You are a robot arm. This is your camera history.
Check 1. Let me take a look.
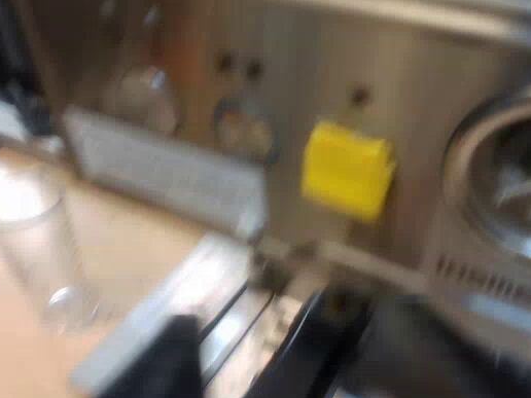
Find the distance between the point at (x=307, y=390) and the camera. Around 0.221 m.
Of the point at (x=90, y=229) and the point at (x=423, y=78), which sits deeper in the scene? The point at (x=90, y=229).
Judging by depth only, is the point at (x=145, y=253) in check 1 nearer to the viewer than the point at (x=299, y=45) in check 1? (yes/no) No.
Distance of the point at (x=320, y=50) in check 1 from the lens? Around 0.137 m.
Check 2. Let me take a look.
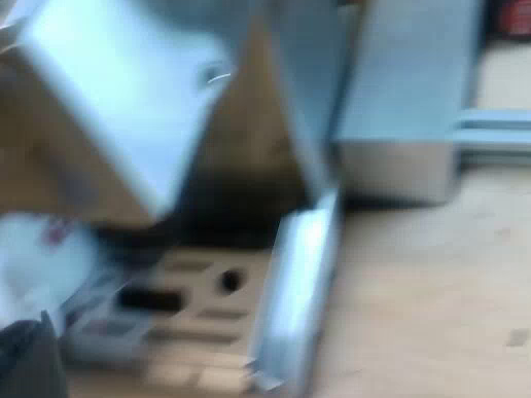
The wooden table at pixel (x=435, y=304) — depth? Around 0.437 m.
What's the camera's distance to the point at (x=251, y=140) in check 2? Around 0.388 m.
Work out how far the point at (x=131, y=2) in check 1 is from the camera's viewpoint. Around 0.156 m.
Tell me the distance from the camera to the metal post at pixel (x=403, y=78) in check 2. Around 0.448 m.
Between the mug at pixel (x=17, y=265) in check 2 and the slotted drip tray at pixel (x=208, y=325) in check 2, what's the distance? Around 0.126 m.
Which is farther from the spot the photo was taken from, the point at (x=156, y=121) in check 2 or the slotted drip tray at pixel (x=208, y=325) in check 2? The slotted drip tray at pixel (x=208, y=325) in check 2.
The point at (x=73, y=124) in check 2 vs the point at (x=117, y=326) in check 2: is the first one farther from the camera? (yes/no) No.
